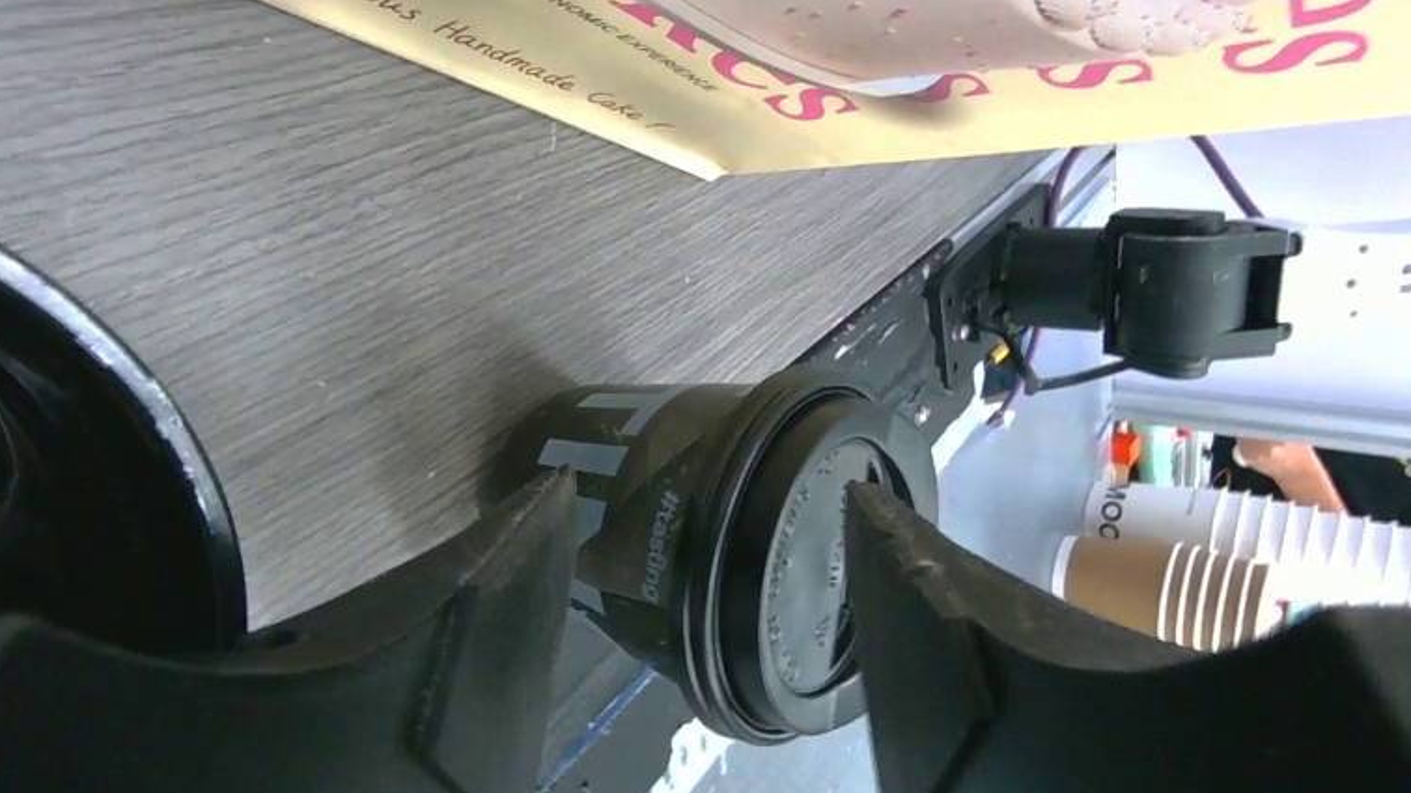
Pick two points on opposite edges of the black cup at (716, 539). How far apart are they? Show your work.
True span ≈ 7.9 cm
Opposite edges: (621, 646), (856, 385)
Apparent span = √((856 − 621)² + (646 − 385)²) = 351 px
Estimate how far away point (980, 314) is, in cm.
47.5
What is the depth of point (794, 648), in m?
0.17
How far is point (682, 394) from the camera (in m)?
0.20
